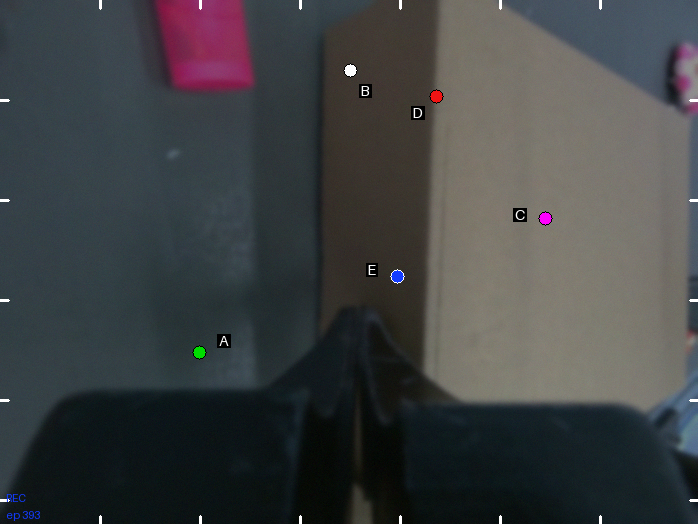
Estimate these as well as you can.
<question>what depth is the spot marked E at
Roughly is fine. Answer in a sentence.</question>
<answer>From the viewpoint of this photo, the spot marked E is 0.14 metres away.</answer>
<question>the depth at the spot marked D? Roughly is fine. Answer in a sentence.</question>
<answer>The z-distance from the camera to the spot marked D is 0.13 metres.</answer>
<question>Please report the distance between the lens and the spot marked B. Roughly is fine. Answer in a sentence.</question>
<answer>The scene depth at the spot marked B is 0.16 metres.</answer>
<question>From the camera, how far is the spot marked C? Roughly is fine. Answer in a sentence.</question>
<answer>From the lens, the spot marked C is about 0.17 metres away.</answer>
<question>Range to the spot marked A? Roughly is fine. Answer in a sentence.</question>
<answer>Along the camera's viewing axis, the spot marked A is 0.15 metres out.</answer>
